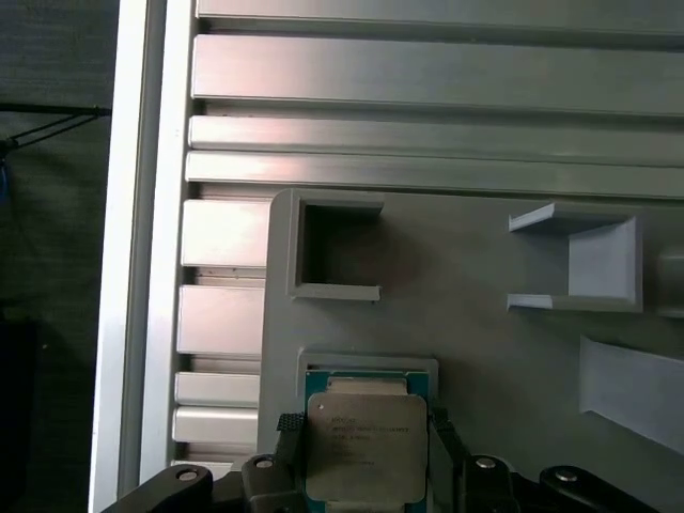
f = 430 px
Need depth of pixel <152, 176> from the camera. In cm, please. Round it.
20 cm.

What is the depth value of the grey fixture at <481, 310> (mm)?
188 mm.

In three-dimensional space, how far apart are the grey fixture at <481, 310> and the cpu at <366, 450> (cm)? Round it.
8 cm.

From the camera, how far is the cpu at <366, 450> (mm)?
148 mm.

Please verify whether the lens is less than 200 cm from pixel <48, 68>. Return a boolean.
True

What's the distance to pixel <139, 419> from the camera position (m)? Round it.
0.19 m.

